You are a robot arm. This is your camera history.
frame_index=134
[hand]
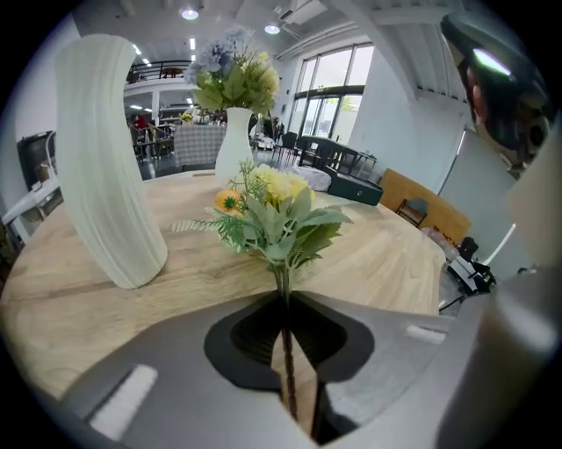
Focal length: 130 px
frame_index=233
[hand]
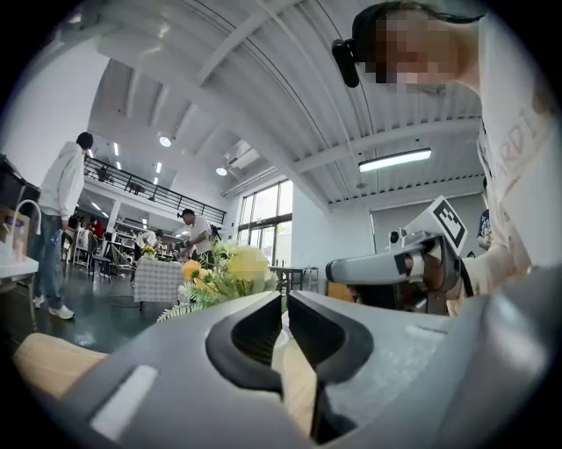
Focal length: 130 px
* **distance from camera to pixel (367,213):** 3.179 m.
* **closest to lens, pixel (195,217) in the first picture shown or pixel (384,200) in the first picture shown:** Pixel (195,217) in the first picture shown.
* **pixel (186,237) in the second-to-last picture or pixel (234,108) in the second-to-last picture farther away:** Pixel (234,108) in the second-to-last picture.
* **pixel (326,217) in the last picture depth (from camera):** 3.822 m.
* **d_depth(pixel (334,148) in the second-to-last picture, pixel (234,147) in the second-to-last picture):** 1.862 m.
